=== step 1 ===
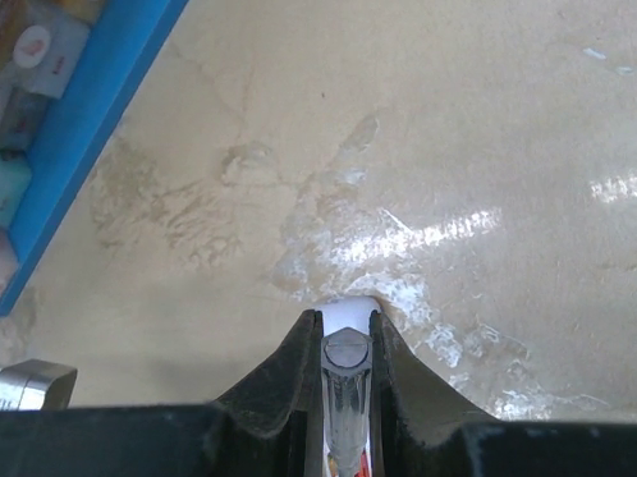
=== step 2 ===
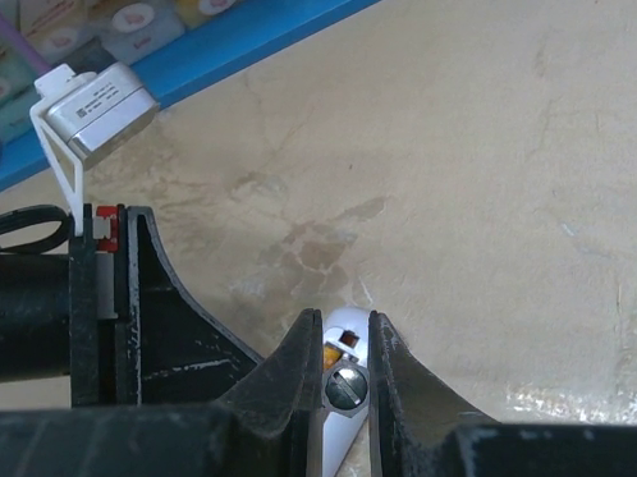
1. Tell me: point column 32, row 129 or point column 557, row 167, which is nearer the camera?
point column 557, row 167
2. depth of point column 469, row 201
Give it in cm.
28.5 cm
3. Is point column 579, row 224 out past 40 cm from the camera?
nope
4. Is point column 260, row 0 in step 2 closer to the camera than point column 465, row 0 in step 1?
nope
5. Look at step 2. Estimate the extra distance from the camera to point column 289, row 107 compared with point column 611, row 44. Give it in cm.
8.9 cm
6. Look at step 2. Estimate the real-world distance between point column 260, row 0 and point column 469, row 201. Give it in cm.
26.6 cm
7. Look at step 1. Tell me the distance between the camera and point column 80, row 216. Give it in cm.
44.0 cm
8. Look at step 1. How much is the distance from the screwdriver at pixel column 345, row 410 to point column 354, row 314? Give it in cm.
14.1 cm
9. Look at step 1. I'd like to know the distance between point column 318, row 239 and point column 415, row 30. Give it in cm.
12.1 cm
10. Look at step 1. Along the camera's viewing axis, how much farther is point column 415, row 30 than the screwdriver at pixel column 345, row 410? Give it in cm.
12.4 cm
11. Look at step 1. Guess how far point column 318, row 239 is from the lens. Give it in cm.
28.8 cm
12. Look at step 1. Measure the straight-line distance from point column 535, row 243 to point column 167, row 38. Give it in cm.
29.4 cm
